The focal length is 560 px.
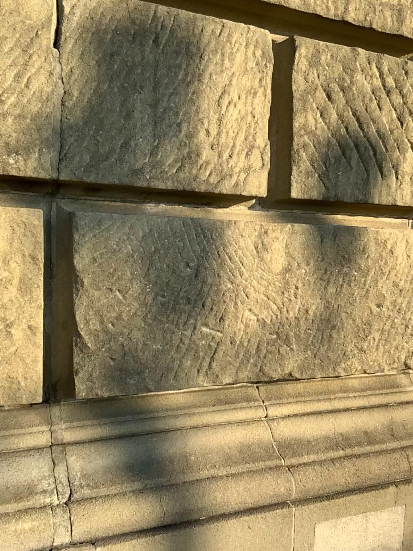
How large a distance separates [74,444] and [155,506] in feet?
0.80

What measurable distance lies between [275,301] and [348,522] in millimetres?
658

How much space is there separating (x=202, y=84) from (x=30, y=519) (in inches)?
43.0

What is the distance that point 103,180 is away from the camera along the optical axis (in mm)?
1302

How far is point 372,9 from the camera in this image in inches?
64.3

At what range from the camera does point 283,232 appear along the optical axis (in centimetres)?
155

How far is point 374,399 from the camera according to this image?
1.77 meters

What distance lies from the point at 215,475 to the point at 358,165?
957 millimetres

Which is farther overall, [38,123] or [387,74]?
[387,74]

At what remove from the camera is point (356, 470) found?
5.15 ft

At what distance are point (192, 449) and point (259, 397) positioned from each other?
0.28 metres

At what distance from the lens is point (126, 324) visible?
134 centimetres

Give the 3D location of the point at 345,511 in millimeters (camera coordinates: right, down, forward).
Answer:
(391, 663, 1555)

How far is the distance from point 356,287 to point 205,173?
1.96ft

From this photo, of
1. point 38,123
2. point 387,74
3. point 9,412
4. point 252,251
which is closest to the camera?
point 38,123

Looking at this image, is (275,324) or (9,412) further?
(275,324)

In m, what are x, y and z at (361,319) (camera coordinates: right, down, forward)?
(0.47, 0.13, 1.68)

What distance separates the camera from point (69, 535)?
120cm

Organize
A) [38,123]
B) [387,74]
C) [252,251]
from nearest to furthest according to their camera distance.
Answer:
[38,123], [252,251], [387,74]

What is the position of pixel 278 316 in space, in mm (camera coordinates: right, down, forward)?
(199, 114, 1540)

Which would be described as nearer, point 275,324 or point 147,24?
point 147,24

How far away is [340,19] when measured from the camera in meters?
1.60

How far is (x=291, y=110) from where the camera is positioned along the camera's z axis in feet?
5.04
